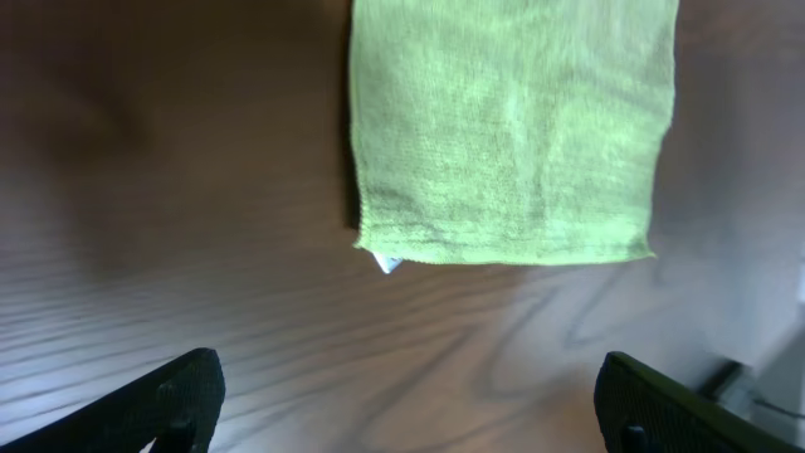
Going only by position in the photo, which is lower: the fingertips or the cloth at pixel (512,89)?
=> The fingertips.
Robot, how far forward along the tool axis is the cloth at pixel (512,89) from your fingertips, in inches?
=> 7.6 in.
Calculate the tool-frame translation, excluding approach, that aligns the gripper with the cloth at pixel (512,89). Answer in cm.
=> Right: 6.7 cm, up: 3.7 cm.
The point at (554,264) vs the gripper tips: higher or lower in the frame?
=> Higher.
